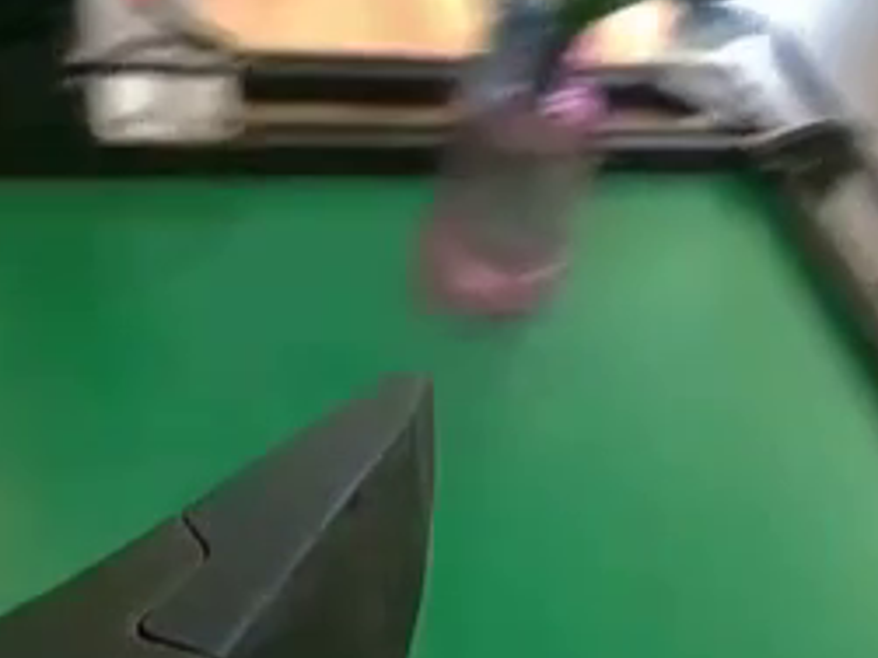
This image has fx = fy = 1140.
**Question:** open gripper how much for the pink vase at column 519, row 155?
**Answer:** About 5.6 centimeters

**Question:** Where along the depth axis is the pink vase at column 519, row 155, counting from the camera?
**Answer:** About 44.9 centimeters

